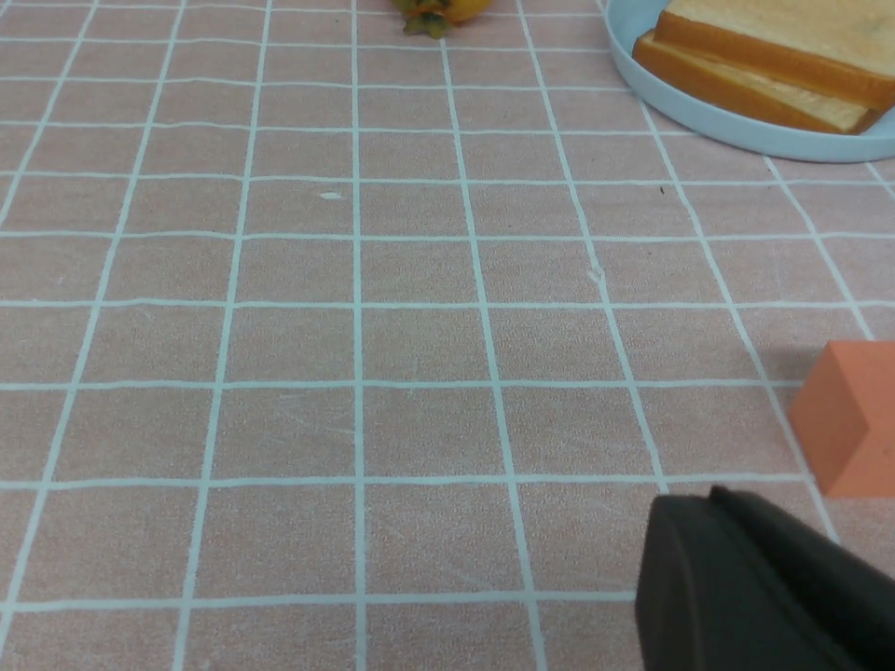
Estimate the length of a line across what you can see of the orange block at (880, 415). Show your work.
Physical size: about 4.9 cm
Endpoints: (880, 341), (880, 498)
Apparent size = 498 - 341 = 157 px
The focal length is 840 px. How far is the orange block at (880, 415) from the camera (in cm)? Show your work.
Distance from the camera = focal length * physical size / apparent size = 840 * 4.9 / 157 = 26.2 cm
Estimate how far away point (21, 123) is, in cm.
38.6
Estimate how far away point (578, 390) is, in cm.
29.3
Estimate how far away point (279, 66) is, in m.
0.431
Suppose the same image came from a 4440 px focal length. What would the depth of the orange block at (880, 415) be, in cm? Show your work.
Distance from the camera = focal length * physical size / apparent size = 4440 * 4.9 / 157 = 138.6 cm
